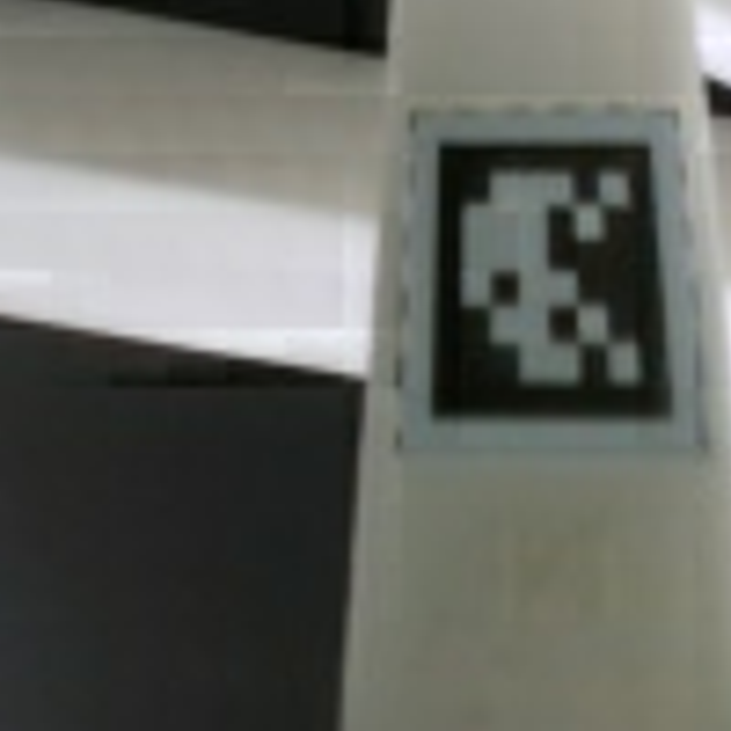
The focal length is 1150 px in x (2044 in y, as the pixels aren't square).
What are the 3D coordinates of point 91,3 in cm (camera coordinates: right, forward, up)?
(-5.2, 22.8, 3.9)

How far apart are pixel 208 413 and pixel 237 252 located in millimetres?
59

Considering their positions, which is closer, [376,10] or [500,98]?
[500,98]

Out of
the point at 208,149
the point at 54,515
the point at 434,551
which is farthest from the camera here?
the point at 54,515

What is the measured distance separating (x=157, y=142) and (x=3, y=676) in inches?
5.10

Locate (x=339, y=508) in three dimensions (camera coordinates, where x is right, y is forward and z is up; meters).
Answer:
(-0.006, 0.268, -0.019)

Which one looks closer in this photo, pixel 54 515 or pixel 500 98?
pixel 500 98

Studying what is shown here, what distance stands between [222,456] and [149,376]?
0.063 feet

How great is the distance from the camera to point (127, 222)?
8.21 inches

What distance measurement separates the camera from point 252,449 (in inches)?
10.44

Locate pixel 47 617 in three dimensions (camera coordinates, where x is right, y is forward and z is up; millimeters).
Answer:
(-79, 296, -36)

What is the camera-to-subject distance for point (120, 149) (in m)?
0.210

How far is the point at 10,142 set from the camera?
0.691 ft

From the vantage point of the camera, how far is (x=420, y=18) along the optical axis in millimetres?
104

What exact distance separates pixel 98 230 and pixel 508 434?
13.7 cm

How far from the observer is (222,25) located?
0.225m

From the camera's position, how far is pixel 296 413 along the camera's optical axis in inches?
10.20

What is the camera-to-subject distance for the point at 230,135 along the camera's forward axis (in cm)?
21.2

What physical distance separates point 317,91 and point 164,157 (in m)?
0.029

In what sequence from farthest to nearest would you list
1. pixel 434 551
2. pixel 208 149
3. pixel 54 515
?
pixel 54 515, pixel 208 149, pixel 434 551

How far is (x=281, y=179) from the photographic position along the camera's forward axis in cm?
20.7

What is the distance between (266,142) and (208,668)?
10.9cm
